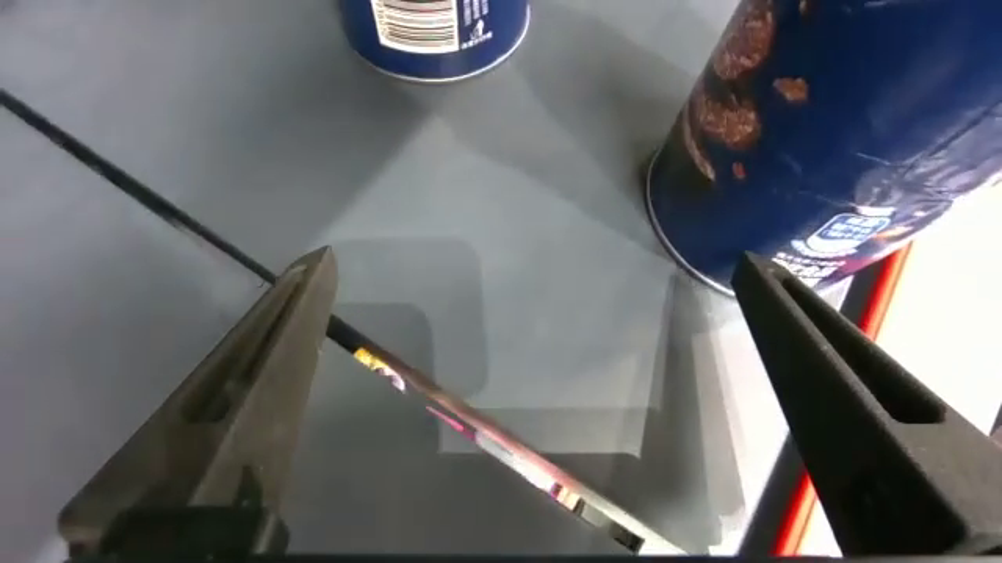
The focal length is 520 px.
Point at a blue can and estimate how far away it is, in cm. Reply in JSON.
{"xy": [426, 39], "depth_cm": 16.4}
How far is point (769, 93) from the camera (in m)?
0.103
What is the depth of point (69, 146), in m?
0.166
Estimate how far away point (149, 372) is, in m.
0.137
